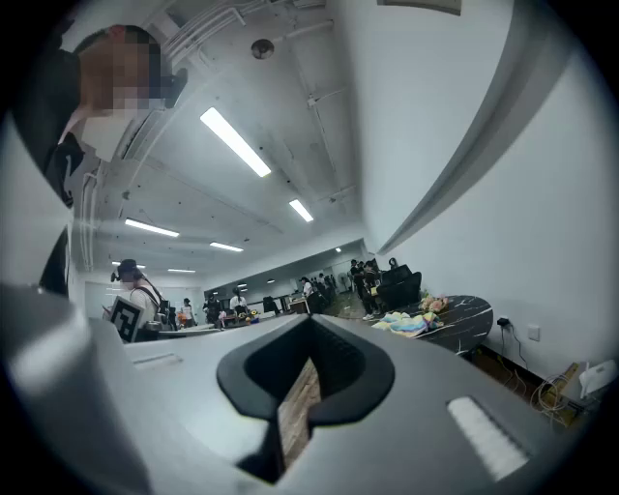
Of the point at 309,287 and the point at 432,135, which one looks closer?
the point at 432,135

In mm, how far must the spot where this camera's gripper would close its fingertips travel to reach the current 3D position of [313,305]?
5314

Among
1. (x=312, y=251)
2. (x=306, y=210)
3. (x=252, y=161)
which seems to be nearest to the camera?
(x=252, y=161)

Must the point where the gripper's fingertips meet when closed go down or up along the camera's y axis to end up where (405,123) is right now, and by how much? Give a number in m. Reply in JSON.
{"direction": "up", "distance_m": 0.938}

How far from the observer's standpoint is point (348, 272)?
5.095m

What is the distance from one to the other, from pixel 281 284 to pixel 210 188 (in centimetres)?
389.9

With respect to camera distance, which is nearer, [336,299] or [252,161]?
[252,161]

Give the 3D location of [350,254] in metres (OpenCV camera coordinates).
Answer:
(1.358, 0.436, 5.134)

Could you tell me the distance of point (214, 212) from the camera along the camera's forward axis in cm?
333.4

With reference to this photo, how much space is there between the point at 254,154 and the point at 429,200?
2.100 metres

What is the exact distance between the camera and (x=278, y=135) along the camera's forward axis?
6.470 feet

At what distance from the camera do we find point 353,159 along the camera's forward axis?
2605mm

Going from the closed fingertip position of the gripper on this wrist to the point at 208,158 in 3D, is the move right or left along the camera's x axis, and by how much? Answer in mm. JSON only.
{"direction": "left", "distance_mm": 1744}

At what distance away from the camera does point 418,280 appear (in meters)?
1.362

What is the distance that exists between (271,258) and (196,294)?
3.578m

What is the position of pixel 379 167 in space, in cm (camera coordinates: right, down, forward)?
(85.9, -96.5, 166.4)

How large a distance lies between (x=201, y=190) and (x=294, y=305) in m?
4.589

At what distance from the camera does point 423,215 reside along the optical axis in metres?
1.345

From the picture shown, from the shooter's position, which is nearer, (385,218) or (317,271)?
(385,218)

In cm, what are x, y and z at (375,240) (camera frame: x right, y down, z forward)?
(163.2, -6.2, 361.0)

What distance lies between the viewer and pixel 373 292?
2.123 meters

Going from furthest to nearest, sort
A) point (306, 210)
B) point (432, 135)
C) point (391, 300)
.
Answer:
point (306, 210) > point (391, 300) > point (432, 135)

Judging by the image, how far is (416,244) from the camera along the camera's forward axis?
173.4 cm

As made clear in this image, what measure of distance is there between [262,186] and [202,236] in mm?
2970

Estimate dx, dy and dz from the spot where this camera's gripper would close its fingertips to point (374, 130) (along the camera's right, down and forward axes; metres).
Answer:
(0.682, -1.282, 1.183)

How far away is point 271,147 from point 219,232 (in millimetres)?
3347

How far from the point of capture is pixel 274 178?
2.868 meters
